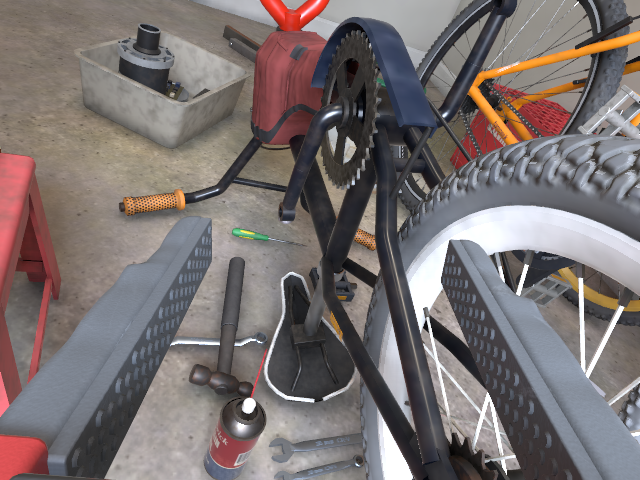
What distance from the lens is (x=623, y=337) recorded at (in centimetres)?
117.0

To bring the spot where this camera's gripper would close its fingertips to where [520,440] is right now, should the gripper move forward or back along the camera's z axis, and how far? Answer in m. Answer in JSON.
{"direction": "back", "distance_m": 0.068}

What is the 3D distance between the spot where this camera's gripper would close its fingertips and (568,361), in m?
0.084

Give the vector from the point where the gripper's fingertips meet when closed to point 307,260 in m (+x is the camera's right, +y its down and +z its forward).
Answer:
(-0.029, 0.038, 0.818)

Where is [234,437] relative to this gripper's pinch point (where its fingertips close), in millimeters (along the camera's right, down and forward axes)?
(-98, 215, 365)

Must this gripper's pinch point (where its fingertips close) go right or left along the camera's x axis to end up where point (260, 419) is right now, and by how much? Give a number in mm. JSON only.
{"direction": "left", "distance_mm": 71}

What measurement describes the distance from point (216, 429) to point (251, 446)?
0.045 metres

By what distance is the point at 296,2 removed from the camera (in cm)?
220.0

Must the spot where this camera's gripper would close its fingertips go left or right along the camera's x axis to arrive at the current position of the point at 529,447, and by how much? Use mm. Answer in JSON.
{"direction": "right", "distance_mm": 38}

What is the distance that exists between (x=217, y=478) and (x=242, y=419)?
113mm

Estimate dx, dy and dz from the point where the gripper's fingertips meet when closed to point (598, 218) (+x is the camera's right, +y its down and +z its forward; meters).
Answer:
(0.139, -0.014, 0.077)

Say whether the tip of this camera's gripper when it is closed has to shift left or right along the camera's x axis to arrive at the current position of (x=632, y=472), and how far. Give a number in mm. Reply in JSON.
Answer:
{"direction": "right", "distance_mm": 48}

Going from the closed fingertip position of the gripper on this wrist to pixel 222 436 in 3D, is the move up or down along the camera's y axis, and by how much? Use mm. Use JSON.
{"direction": "down", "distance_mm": 219}

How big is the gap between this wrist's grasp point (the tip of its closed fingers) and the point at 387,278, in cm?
21.6

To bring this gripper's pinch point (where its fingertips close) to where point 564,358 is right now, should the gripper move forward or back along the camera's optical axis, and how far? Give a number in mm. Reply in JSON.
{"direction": "back", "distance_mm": 62}

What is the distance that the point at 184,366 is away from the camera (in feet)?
2.299

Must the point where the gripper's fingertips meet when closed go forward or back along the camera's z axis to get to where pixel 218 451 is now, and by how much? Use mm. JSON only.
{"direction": "forward", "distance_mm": 393}

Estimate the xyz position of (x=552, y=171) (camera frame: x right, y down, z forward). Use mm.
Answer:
(128, -38, 265)

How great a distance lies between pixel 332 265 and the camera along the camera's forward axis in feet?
2.006
